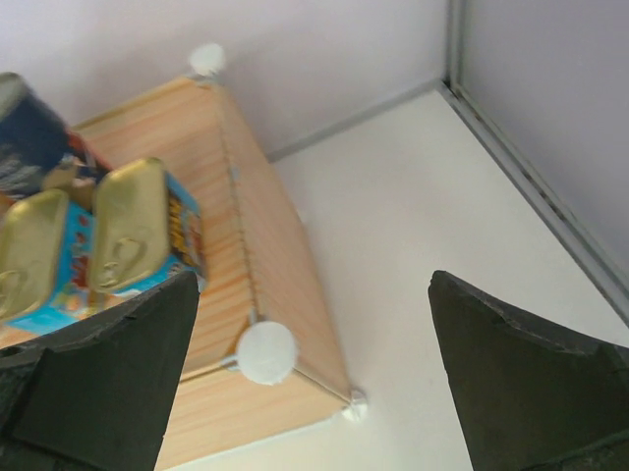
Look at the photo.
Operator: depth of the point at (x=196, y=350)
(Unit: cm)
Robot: I'd estimate 24 centimetres.
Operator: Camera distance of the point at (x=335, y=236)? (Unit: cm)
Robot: Approximately 61 centimetres.
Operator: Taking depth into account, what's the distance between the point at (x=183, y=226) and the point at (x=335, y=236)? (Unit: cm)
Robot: It comes to 37 centimetres.
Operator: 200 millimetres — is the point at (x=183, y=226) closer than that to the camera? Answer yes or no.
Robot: no
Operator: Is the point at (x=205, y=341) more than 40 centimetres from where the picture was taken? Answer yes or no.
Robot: no
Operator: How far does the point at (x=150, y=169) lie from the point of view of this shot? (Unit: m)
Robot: Roughly 0.27 metres.
